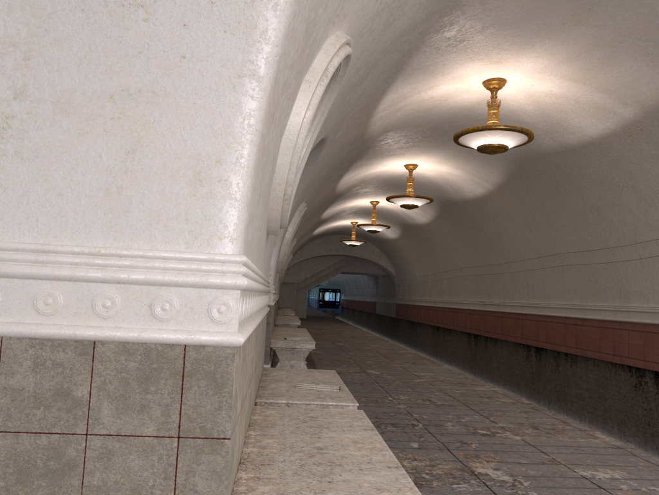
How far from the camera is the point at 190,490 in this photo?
1.59m

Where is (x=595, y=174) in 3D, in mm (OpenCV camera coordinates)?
(4057, -1104, 8701)

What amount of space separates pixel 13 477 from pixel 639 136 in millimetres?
7802

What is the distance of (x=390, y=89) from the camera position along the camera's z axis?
657 cm

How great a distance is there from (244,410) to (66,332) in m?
0.90

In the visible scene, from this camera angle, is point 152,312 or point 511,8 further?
point 511,8

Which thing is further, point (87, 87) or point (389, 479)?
point (389, 479)

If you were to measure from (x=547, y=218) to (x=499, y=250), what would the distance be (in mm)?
2962

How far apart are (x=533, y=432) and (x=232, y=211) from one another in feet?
14.6

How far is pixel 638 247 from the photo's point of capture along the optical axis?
28.2ft

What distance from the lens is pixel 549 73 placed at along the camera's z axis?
6983mm

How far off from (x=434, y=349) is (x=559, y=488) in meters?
17.3

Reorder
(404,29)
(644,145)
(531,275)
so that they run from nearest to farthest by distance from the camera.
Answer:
(404,29) < (644,145) < (531,275)

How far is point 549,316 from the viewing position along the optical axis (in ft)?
38.2

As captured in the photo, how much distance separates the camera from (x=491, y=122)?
732cm

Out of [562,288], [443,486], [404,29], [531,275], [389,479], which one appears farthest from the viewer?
[531,275]

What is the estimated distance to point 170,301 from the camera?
1.62m

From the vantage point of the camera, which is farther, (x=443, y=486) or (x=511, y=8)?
(x=511, y=8)

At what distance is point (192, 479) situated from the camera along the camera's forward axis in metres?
1.59

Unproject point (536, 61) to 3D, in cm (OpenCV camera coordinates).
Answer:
(244, -219, 673)

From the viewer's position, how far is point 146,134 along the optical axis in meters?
1.66

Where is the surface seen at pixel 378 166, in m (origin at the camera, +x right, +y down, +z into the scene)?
(1.03, -1.70, 11.98)

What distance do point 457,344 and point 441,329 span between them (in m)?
1.88
